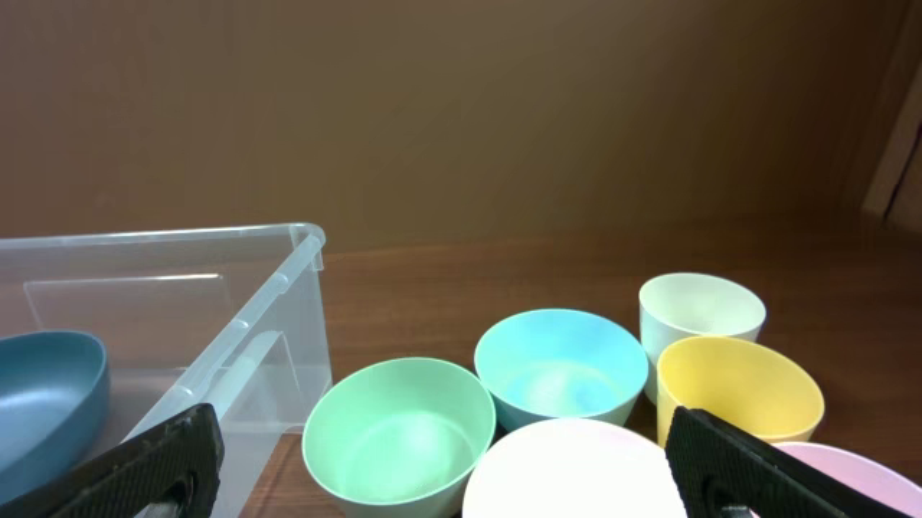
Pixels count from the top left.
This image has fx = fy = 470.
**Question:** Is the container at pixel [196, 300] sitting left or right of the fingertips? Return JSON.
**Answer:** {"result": "left"}

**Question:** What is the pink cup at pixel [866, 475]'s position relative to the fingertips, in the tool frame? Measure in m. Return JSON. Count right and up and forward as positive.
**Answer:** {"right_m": 0.171, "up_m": -0.092, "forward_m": 0.068}

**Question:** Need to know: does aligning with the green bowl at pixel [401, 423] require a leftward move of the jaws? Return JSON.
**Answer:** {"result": true}

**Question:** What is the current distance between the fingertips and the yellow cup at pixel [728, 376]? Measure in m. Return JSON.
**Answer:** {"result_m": 0.248}

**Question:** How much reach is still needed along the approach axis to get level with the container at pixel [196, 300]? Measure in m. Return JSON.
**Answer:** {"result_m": 0.268}

